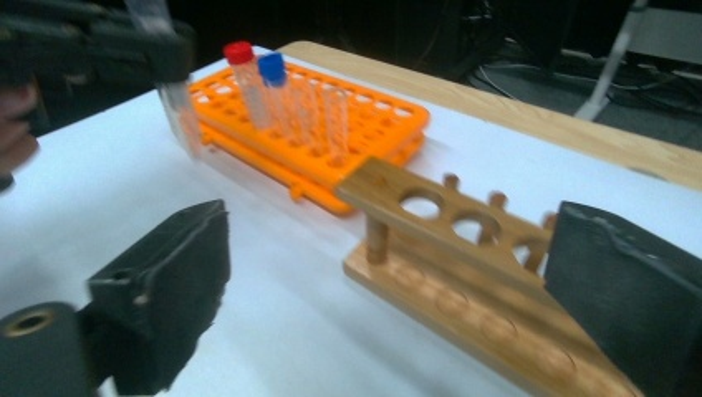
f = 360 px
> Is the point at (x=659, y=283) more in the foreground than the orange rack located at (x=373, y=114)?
yes
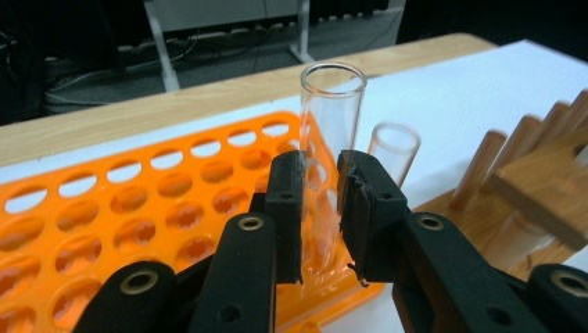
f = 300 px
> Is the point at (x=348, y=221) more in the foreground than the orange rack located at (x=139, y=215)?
yes
